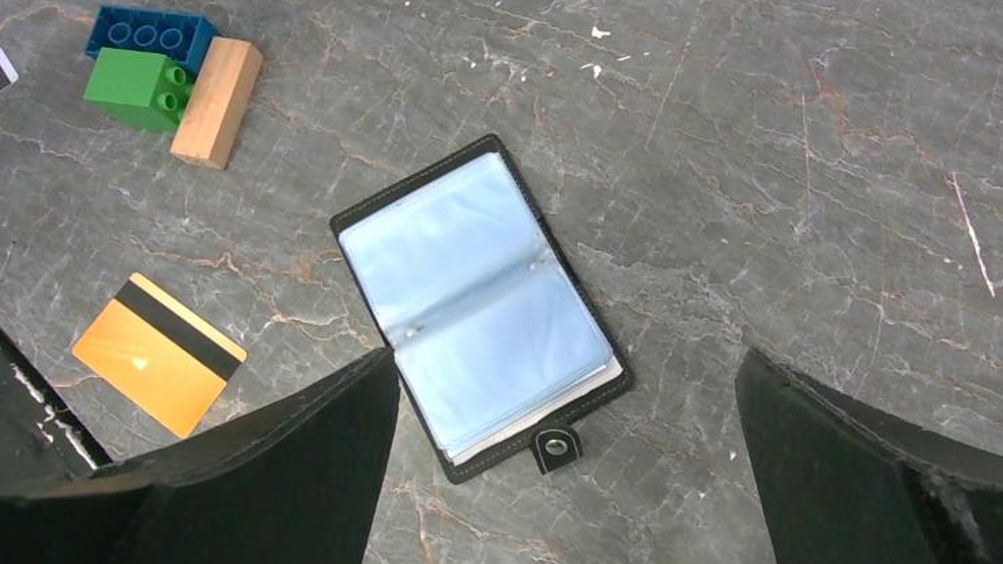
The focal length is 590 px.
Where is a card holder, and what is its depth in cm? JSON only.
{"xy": [509, 358], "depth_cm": 29.4}
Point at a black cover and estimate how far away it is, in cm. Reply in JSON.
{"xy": [489, 146], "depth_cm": 32.5}
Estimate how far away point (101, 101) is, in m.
0.314
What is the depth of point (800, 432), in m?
0.107
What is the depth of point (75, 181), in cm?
33.9
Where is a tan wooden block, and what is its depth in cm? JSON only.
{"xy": [221, 96], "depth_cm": 33.0}
